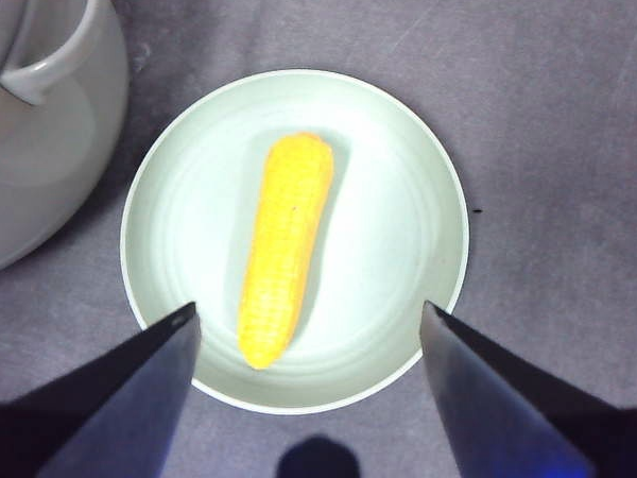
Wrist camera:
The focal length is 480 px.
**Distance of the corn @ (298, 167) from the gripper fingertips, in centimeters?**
14 centimeters

